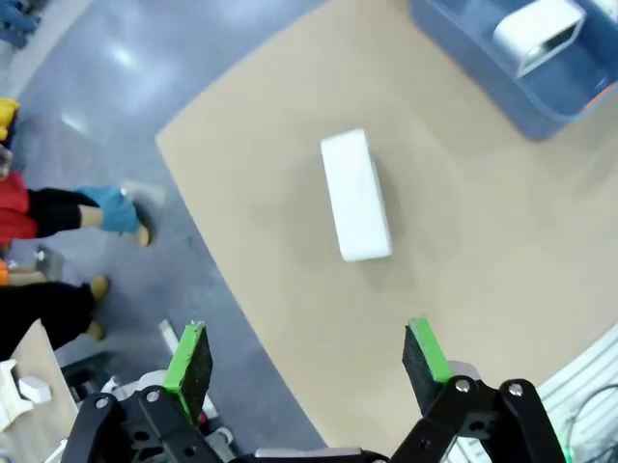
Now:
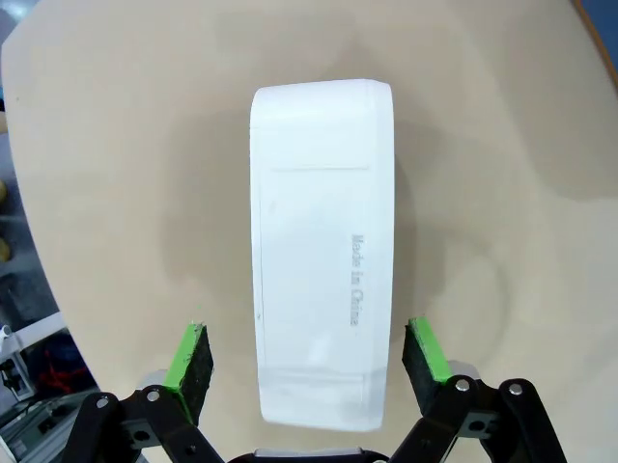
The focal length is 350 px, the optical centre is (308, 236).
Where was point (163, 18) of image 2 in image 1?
[269, 120]
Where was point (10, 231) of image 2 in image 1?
[100, 314]
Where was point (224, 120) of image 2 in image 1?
[308, 161]
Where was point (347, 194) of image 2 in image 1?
[357, 163]
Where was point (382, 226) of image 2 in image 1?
[370, 170]
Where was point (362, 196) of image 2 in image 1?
[362, 162]
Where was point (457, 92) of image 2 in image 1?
[403, 127]
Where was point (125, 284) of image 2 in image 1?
[266, 246]
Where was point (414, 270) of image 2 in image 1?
[402, 206]
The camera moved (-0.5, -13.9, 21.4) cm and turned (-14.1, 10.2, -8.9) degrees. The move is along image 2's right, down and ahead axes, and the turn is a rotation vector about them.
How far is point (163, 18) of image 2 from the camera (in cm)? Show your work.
Same point in image 1: (269, 120)
Lens distortion: too large to triangulate
Depth by eye ≈ 17.6 cm
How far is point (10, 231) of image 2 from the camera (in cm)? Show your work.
Same point in image 1: (100, 314)
Lens distortion: too large to triangulate
Depth by eye ≈ 125.2 cm
